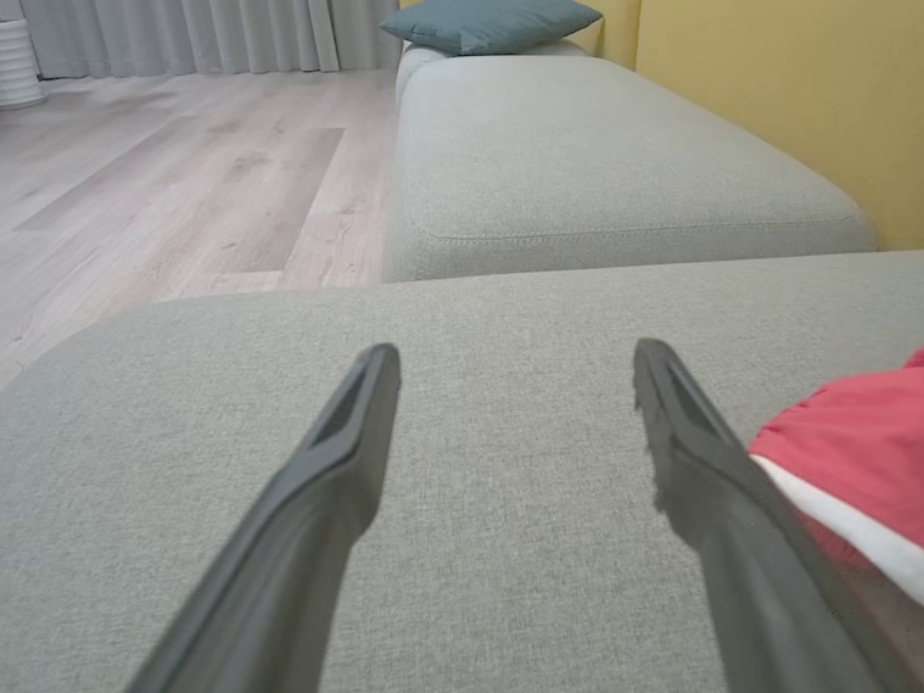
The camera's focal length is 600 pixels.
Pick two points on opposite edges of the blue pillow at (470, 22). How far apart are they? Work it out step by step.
Physical span ~ 62.8 cm
Edges: (385, 30), (599, 12)
Span in pixels = sqrt((599 - 385)**2 + (30 - 12)**2) = 215 px
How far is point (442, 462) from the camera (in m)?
0.274
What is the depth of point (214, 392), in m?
0.328
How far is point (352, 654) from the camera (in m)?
0.201
